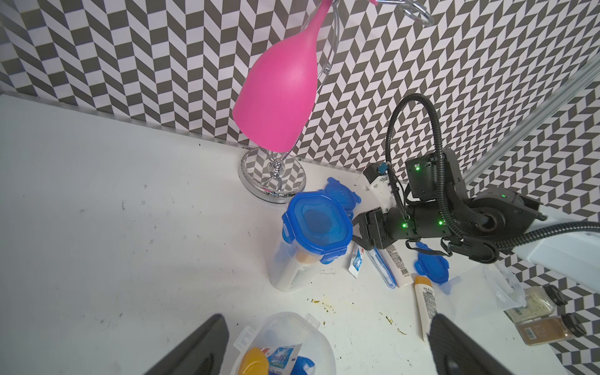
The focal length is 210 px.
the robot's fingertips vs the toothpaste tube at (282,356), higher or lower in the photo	higher
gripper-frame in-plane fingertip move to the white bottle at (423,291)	0.211 meters to the right, 0.255 meters down
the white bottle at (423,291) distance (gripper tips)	0.410 meters
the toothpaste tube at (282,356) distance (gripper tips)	0.142 meters
